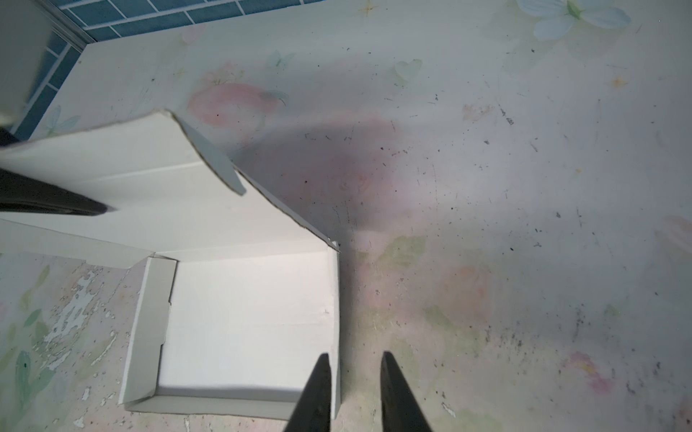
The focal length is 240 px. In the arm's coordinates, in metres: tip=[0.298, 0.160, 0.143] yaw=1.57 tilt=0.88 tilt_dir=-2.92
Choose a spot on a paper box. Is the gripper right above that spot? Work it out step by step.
Paper box: pixel (236, 317)
Where the gripper would land: (387, 346)
Error right in the image: about -0.155 m
Error up in the image: about 0.025 m
Image right, in the arm's axes = (cos(yaw), sin(yaw)) = (cos(1.57), sin(1.57)) = (0.001, 1.000)
Image up, in the arm's axes = (-sin(yaw), cos(yaw)) = (-1.000, 0.001)
Move = error right * image right + error up * image up = -0.155 * (0.001, 1.000) + 0.025 * (-1.000, 0.001) = (-0.025, -0.155) m
Goal = tip + move = (0.298, 0.160) + (-0.025, -0.155) = (0.273, 0.005) m
Length of the move = sqrt((-0.025)^2 + (-0.155)^2) = 0.157 m
Lined up (within 0.02 m)? 0.157 >= 0.02, so no
